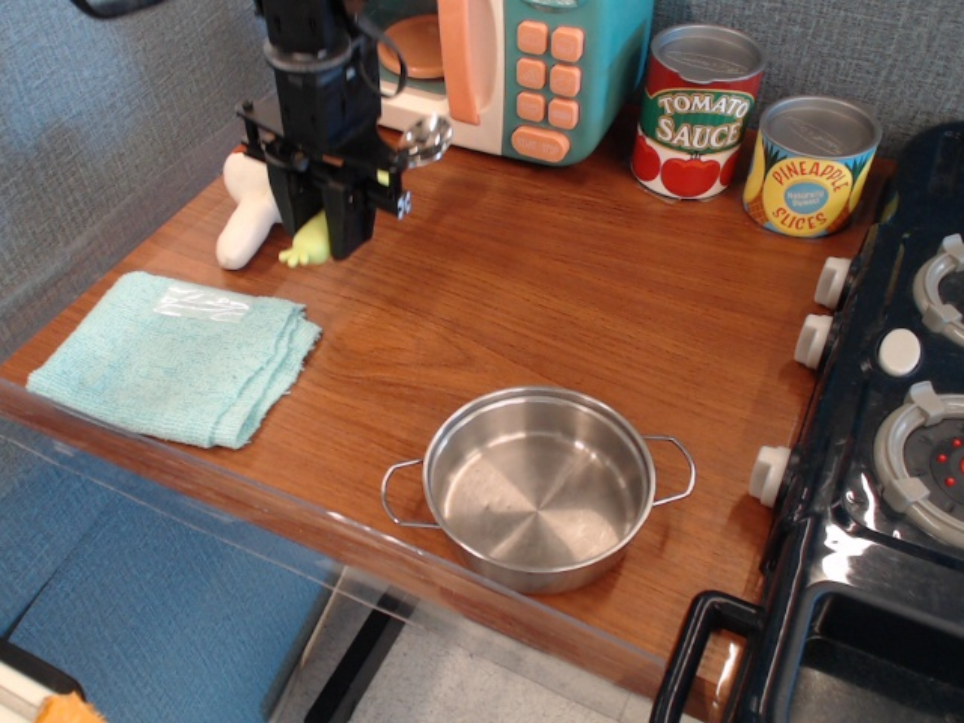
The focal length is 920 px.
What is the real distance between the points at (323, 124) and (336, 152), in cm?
1.5
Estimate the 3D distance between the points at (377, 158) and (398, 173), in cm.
1.2
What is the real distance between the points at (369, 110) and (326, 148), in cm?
3.5
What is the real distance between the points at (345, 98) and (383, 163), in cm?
3.7
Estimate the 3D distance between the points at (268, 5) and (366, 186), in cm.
9.4
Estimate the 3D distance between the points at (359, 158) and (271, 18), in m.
0.073
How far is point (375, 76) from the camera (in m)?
0.454
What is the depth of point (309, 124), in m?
0.438
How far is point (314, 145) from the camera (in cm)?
44.5
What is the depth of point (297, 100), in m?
0.432
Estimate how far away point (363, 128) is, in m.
0.458
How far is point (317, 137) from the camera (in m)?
0.441
